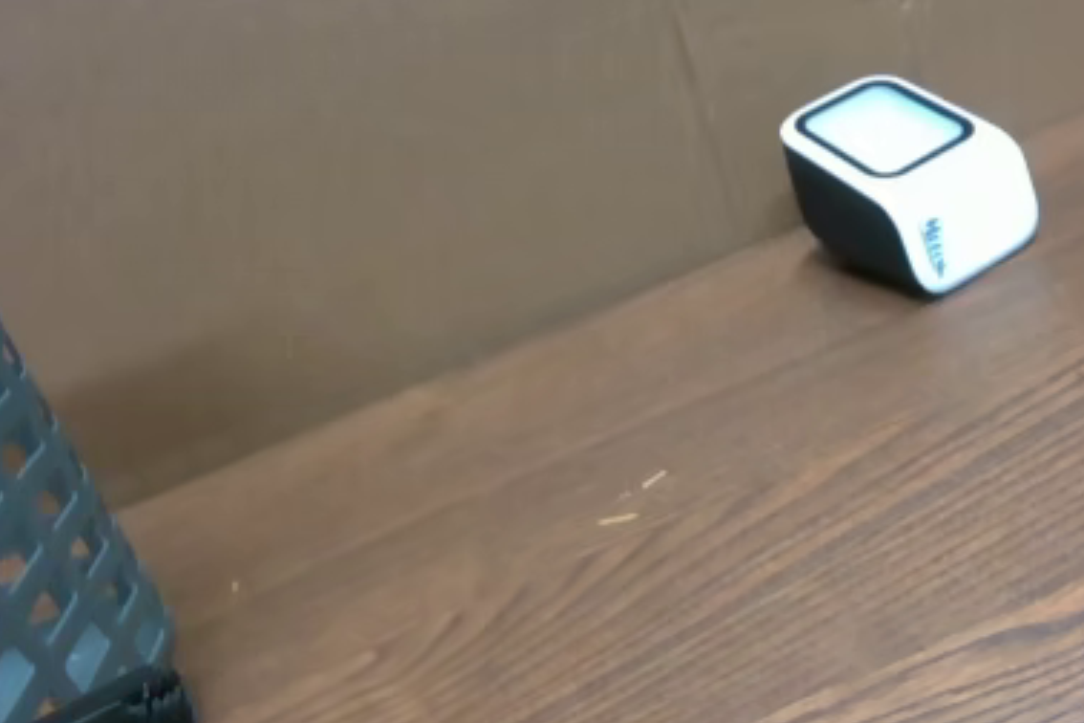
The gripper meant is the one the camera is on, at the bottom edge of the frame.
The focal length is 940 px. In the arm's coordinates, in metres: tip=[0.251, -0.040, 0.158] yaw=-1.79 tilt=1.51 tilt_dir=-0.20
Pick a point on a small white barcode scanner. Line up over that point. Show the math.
Small white barcode scanner: at (907, 170)
Where the gripper would land: below the image
Offset right in the image ≈ 0.098 m
Offset up in the image ≈ 0.412 m
Image right, in the arm's axes = (cos(yaw), sin(yaw)) = (cos(-1.79), sin(-1.79)) = (-0.217, -0.976)
Image up, in the arm's axes = (-sin(yaw), cos(yaw)) = (0.976, -0.217)
Move = offset right × image right + offset up × image up = 0.098 × (-0.217, -0.976) + 0.412 × (0.976, -0.217) = (0.381, -0.185) m
Goal = tip + move = (0.251, -0.040) + (0.381, -0.185) = (0.632, -0.225) m
Length of the move = √(0.381² + (-0.185)²) = 0.424 m
Already lined up (within 0.02 m)? 0.424 ≥ 0.02, so no
